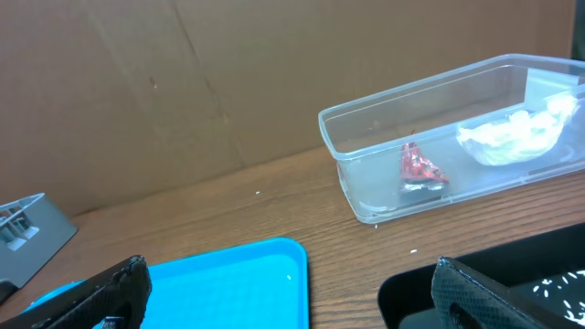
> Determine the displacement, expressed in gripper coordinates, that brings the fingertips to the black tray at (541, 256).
Right 207 mm / down 100 mm / forward 118 mm.
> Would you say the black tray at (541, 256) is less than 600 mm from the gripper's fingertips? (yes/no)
Yes.
